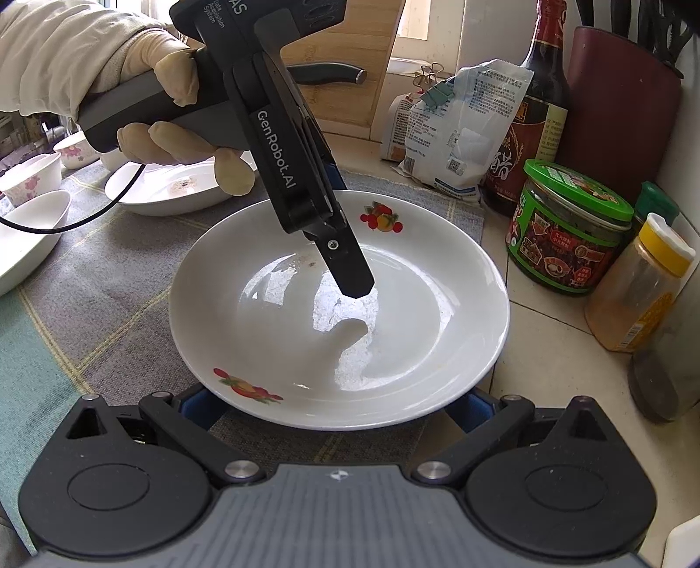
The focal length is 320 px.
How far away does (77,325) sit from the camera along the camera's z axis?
0.169 m

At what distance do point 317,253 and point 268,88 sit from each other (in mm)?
132

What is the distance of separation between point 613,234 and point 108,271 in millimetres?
376

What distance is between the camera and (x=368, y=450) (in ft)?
0.429

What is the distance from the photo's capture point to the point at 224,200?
0.277 meters

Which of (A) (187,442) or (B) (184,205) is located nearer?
(A) (187,442)

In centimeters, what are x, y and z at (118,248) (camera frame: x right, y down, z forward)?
(-18.5, -4.2, 22.5)

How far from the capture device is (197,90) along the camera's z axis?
12.7 cm

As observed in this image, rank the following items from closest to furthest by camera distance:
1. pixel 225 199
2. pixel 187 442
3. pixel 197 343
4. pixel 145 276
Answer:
pixel 187 442 < pixel 197 343 < pixel 145 276 < pixel 225 199

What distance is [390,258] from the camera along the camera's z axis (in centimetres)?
21.7

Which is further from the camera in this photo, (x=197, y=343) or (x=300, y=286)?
(x=300, y=286)

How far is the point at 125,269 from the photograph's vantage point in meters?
0.209

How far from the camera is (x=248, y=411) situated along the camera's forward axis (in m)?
0.096

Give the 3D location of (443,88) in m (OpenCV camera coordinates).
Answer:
(0.100, -0.203, 0.254)

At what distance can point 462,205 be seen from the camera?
0.289 meters

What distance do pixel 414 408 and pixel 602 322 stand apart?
0.182m

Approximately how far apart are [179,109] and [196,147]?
25mm

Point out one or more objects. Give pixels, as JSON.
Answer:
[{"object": "white dish", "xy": [23, 249]}, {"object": "dirty white plate", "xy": [166, 192]}]
